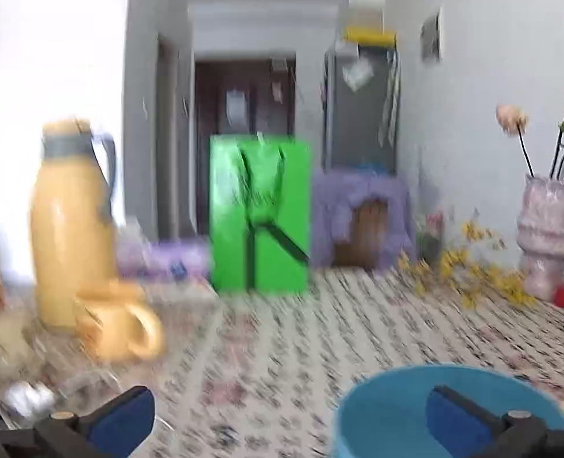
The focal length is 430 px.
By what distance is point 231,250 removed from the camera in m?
0.746

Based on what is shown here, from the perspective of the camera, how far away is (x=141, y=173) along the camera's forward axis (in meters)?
3.227

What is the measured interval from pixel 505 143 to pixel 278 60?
3.718m

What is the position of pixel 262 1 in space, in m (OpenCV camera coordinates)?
(-0.222, -2.478, 4.184)

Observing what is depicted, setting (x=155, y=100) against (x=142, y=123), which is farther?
(x=155, y=100)

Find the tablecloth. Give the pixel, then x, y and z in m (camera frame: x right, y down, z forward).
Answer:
(273, 361), at (-0.010, 0.160, 0.502)

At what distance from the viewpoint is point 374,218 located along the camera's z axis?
4.530ft

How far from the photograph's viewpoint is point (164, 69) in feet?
12.688

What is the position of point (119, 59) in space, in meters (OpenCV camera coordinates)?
(-1.102, -1.187, 2.635)

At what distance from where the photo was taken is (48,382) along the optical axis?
42.1 centimetres

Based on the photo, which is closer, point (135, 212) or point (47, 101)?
point (47, 101)

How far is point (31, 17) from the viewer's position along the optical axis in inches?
99.57

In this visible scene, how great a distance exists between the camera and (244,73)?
480.5 centimetres

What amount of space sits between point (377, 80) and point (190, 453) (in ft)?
10.476

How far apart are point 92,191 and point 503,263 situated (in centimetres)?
155.3

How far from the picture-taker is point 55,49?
101.81 inches

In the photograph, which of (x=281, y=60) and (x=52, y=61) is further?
(x=281, y=60)

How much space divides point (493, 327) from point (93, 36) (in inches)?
117.99
